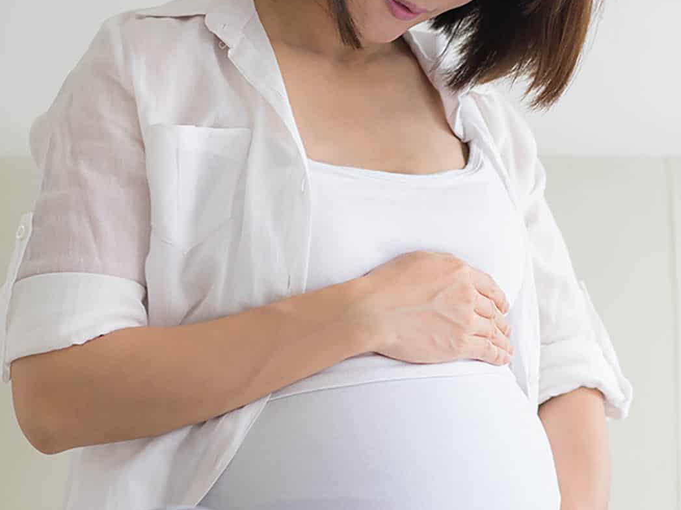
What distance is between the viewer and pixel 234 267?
914 mm

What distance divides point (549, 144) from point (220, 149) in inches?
33.7

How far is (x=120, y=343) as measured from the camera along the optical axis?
0.86m

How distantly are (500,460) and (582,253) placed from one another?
71 centimetres

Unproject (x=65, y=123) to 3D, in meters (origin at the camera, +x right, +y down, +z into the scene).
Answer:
(-0.20, -0.09, 0.94)

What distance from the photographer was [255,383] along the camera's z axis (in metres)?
0.86

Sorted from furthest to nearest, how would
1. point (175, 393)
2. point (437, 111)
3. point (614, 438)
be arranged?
point (614, 438) > point (437, 111) > point (175, 393)

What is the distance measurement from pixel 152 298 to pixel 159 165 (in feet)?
0.30

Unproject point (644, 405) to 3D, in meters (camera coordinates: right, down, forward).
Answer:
(0.36, 0.18, 1.53)

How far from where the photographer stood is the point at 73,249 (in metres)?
0.88

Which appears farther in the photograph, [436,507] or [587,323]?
[587,323]

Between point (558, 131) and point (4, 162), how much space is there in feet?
2.32

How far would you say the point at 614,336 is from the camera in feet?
5.09

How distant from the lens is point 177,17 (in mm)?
999

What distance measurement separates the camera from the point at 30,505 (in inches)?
61.4

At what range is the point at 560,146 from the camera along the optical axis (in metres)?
1.71

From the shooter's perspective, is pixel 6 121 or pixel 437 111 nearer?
pixel 437 111

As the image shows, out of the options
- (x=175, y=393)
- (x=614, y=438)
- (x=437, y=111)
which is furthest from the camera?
(x=614, y=438)

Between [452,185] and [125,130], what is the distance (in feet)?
0.86

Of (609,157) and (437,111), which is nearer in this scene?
(437,111)

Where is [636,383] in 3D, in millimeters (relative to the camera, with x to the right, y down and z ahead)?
(358, 156, 1538)

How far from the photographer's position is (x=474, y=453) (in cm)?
89

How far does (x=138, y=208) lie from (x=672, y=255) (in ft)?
2.76
